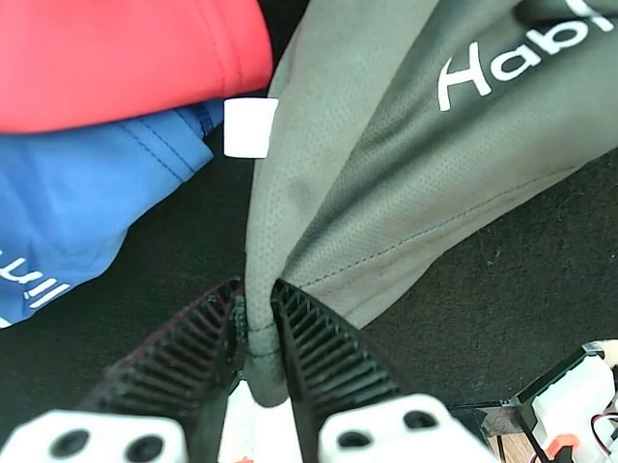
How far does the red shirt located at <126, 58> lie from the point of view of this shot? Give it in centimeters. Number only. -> 14.3
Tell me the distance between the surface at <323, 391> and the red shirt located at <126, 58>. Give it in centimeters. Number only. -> 12.0
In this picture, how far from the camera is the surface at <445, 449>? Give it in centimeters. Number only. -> 7.1
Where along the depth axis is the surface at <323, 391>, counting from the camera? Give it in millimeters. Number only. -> 88
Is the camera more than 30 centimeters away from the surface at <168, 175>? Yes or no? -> no
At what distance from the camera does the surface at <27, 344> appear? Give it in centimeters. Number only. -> 24.1
